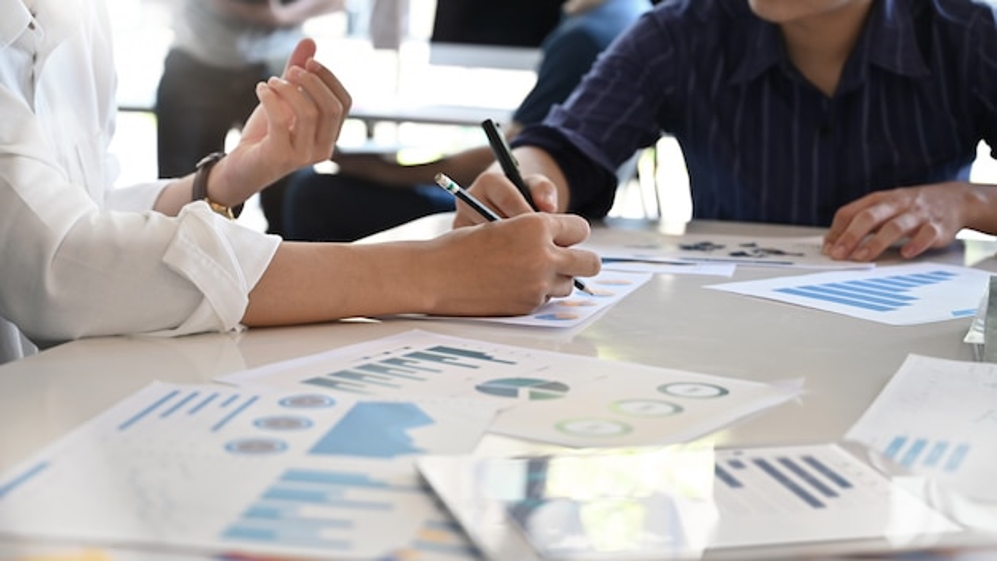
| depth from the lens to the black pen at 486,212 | 48 inches |
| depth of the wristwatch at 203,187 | 54 inches |
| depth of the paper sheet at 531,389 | 39 inches |
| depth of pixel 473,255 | 45 inches |
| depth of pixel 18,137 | 42 inches |
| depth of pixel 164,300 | 42 inches |
